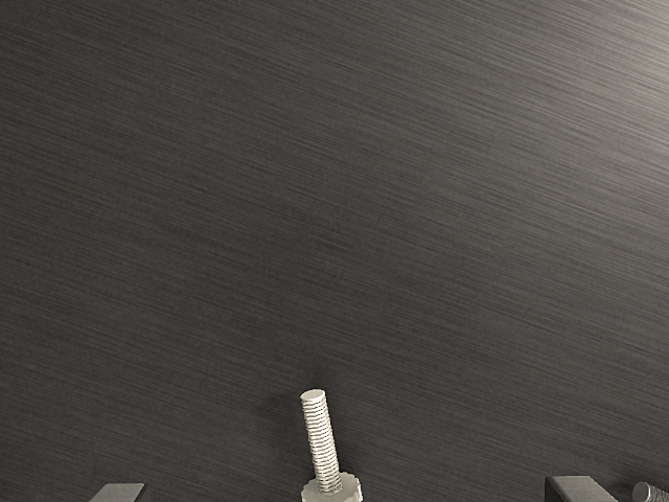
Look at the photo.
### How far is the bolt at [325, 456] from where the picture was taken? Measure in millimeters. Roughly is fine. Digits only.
132

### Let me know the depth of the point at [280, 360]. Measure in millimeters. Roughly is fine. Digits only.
139

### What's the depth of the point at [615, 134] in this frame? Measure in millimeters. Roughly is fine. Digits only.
131

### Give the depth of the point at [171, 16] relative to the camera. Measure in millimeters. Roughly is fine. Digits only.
127

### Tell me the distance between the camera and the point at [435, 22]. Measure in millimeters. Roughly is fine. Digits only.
127

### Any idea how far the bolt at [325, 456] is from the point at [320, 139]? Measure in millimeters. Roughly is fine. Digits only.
74

